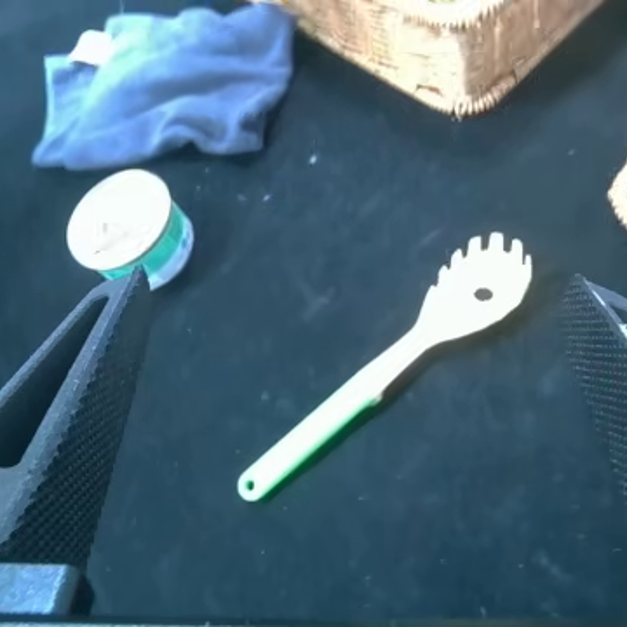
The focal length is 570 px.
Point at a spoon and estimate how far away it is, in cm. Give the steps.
Position in the image: (389, 377)
Opposite edges: (280, 485), (521, 243)
Span in the image = √((521 − 280)² + (485 − 243)²) = 342 px
Physical span ≈ 16.5 cm
Distance from the camera = focal length × physical span / span in the image = 570 × 16.5 / 342 = 27.5 cm
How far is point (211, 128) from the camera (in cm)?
36.4
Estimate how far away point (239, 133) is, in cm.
35.5
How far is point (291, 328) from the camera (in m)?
0.301
